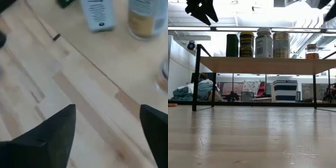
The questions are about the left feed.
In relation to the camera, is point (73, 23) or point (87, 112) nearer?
point (87, 112)

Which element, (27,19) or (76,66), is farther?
(27,19)

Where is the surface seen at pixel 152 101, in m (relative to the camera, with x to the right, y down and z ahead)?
(0.159, 0.040, 0.336)

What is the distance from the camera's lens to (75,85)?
40.1 cm

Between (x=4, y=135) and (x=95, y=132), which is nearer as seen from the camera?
(x=95, y=132)

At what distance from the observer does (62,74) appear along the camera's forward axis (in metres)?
0.422

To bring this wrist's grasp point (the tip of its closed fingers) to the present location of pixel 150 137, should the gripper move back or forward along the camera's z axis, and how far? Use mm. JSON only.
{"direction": "back", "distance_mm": 21}

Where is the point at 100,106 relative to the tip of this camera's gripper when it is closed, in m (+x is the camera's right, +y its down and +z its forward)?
(0.022, 0.035, 0.257)

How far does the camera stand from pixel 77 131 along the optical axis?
0.360 metres

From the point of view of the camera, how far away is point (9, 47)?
0.510m

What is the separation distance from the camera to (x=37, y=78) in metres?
0.440

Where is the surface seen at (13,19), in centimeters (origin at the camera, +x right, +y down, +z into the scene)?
(-24.8, -22.7, 55.2)

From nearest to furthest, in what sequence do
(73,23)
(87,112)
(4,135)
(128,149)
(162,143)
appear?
(162,143) → (128,149) → (87,112) → (4,135) → (73,23)

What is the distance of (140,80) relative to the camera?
0.359m

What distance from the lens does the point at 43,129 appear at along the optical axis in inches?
2.73

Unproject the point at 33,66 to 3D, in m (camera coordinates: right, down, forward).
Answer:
(-0.149, -0.052, 0.458)

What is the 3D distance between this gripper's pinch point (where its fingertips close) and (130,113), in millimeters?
254

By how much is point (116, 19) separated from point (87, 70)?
7.00 inches

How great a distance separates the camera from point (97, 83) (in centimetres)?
38.6

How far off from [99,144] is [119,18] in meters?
0.351

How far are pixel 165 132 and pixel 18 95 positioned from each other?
430mm

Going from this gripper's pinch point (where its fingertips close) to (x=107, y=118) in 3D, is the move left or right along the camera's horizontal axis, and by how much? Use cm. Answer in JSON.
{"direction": "right", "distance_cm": 3.8}

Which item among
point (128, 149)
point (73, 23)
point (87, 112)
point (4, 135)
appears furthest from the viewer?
point (73, 23)

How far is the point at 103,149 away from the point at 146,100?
0.149 metres

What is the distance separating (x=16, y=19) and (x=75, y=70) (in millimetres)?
318

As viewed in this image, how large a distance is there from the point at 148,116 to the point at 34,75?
1.321 ft

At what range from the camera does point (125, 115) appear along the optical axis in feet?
1.121
